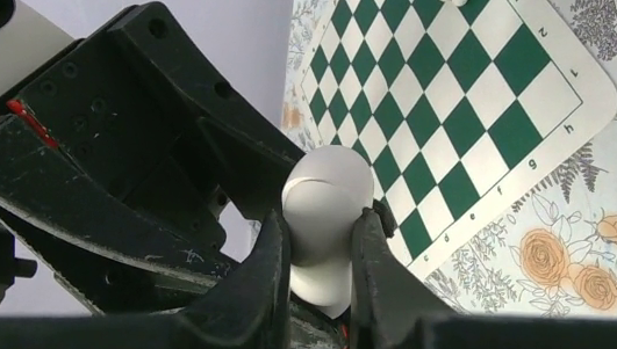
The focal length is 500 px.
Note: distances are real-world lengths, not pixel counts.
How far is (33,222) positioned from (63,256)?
22 millimetres

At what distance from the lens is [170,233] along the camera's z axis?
15.6 centimetres

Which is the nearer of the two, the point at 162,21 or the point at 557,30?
the point at 162,21

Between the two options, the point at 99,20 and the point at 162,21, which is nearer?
the point at 162,21

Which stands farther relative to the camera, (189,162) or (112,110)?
(189,162)

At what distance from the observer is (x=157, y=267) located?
0.151m

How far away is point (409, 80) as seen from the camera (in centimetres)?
45.9

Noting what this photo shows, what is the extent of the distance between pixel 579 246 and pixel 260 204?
0.221 metres

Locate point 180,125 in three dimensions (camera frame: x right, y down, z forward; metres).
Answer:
(-0.050, -0.019, 0.198)

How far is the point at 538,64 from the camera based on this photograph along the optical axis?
1.088ft

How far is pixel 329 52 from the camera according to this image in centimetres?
59.6

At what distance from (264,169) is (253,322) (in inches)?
4.67

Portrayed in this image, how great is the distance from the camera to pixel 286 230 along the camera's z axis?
13.3cm

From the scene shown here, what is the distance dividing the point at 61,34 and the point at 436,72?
317 mm

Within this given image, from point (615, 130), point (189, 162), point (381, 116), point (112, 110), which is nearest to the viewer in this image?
point (112, 110)

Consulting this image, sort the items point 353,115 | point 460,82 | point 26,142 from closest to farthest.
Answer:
1. point 26,142
2. point 460,82
3. point 353,115

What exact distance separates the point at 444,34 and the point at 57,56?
32.0cm

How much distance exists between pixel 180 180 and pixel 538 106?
0.819 ft

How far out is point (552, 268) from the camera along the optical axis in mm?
334

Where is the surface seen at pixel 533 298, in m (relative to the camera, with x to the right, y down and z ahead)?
(0.159, 0.087, 0.349)

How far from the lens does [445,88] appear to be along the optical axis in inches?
16.38

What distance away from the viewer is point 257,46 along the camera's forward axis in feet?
2.563

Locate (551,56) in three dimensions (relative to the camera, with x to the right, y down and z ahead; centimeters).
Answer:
(16.0, -7.8, 32.3)
